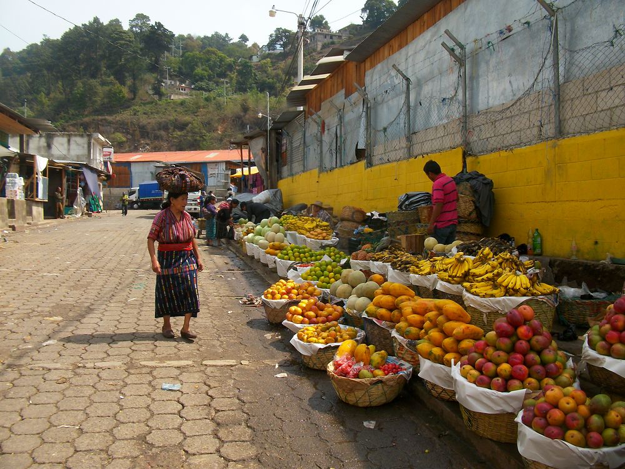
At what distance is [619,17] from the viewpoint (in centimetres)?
534

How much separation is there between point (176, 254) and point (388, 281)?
271cm

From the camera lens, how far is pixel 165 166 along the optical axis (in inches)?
1453

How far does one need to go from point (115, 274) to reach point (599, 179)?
9190 millimetres

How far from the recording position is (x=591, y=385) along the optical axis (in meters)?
3.42

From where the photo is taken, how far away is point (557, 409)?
2496mm

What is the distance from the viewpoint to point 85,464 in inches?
117

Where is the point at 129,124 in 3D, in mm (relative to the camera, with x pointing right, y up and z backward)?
(-27762, 16601, -70562)

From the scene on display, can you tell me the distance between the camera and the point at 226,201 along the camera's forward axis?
53.6 feet

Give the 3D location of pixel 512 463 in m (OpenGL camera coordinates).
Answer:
(1.19, -1.37, -2.79)

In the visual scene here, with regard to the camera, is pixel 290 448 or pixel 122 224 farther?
pixel 122 224

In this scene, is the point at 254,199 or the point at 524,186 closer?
the point at 524,186

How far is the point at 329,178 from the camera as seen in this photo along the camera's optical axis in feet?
49.7

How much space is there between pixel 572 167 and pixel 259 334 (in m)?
4.52

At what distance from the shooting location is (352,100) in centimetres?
1326

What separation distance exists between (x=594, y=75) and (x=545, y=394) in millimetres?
4604

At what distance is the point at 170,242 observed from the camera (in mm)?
5562

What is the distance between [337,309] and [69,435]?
3.16 meters

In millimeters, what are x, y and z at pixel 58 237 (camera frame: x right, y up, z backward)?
(-9238, -125, -16953)

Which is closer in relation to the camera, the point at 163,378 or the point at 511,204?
the point at 163,378

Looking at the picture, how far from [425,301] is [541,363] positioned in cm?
145

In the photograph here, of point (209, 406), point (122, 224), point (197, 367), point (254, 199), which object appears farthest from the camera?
point (122, 224)

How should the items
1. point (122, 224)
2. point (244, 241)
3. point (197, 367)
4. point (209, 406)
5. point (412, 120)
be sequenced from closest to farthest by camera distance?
1. point (209, 406)
2. point (197, 367)
3. point (412, 120)
4. point (244, 241)
5. point (122, 224)
